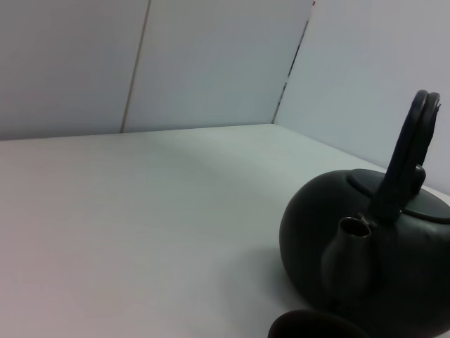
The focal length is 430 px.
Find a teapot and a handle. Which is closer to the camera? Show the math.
Teapot: pixel (364, 235), depth ~ 21.0 cm
Handle: pixel (403, 179), depth ~ 24.9 cm
Compare the depths: 21.0 < 24.9
Closer: teapot
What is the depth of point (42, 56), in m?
0.41
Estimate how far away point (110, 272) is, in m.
0.27
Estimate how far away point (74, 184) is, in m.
0.37
